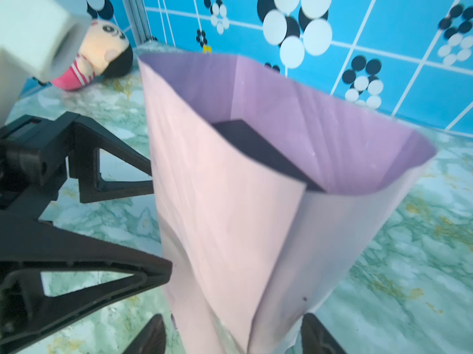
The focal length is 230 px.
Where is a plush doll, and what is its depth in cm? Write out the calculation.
Pixel: (105, 55)
Endpoints: (83, 86), (121, 30)
Span in pixels = sqrt((121 - 83)**2 + (86 - 30)**2) = 68 px
Actual span ~ 13.8 cm
Depth = focal length * actual span / span in pixels = 230 * 13.8 / 68 = 46.7 cm
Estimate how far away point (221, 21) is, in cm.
51.4
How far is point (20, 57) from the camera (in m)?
0.09
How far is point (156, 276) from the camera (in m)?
0.12
